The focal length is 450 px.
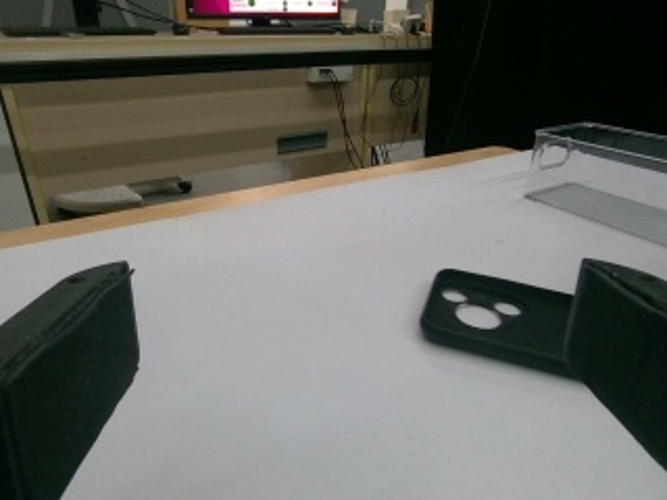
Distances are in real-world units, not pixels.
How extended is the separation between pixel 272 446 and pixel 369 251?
0.698 feet

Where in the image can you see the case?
(497, 317)

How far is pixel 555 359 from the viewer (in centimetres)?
26.2

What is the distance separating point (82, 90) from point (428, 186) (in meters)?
1.124

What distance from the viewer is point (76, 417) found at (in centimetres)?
6.7

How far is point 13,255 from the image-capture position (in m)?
0.360

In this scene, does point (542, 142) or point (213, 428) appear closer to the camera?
point (213, 428)

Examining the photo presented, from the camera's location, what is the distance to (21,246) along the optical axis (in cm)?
37.5

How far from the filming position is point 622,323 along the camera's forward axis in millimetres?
82

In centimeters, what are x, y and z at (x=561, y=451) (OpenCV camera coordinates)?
(10.5, 9.3, 21.6)

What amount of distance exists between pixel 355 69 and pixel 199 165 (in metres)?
0.667

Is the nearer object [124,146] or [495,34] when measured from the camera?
[124,146]

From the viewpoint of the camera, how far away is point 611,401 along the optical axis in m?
0.085

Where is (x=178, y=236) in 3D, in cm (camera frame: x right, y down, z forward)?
(-14.2, -1.2, 40.4)

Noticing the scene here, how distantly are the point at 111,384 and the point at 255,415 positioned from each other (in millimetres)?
158

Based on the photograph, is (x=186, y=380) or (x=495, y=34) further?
(x=495, y=34)

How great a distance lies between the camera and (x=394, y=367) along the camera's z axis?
261 millimetres

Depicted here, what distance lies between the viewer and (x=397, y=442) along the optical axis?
0.706 ft
